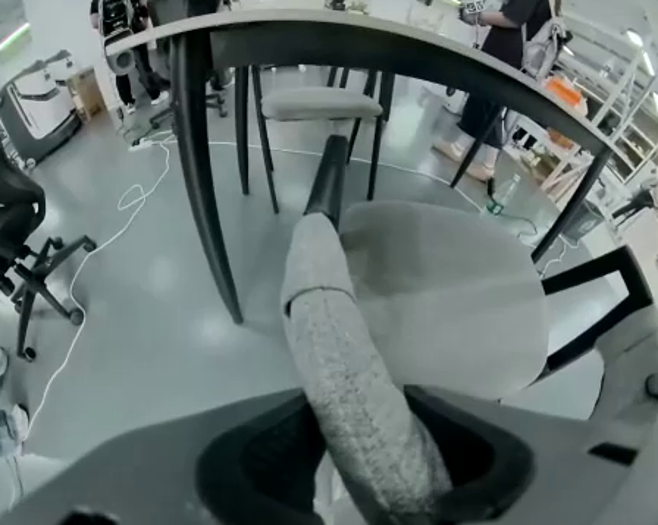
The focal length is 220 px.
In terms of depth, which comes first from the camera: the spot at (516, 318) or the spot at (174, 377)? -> the spot at (516, 318)
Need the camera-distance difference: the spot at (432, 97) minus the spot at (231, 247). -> 160.5 cm
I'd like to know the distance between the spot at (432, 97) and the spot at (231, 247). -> 330.3 cm
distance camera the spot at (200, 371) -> 63.3 cm
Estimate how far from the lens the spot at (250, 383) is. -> 62.4 cm
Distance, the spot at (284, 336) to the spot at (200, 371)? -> 29.9 cm
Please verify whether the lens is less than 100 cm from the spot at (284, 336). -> yep
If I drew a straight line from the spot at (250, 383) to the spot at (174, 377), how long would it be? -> 26.7 cm
